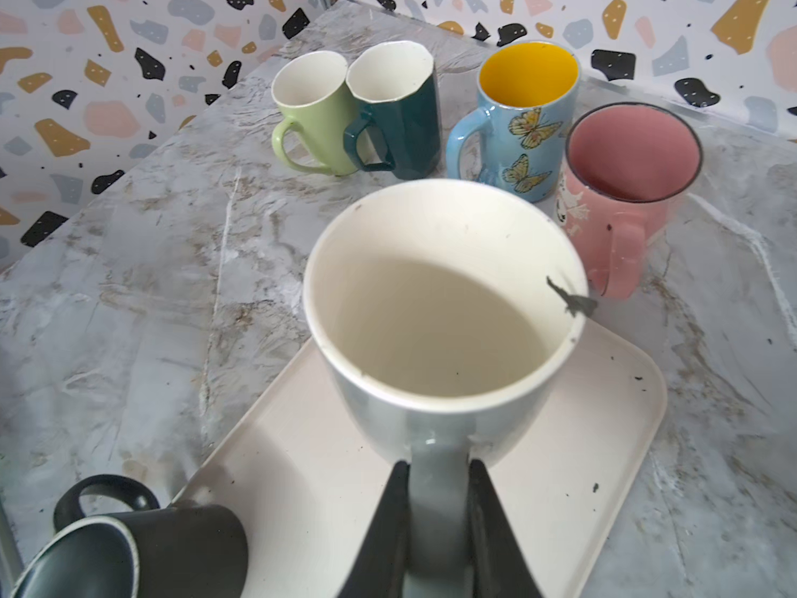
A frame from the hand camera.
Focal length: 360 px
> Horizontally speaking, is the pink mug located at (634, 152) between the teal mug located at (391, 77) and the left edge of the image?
no
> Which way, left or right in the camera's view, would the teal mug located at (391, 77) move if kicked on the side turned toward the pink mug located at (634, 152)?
left
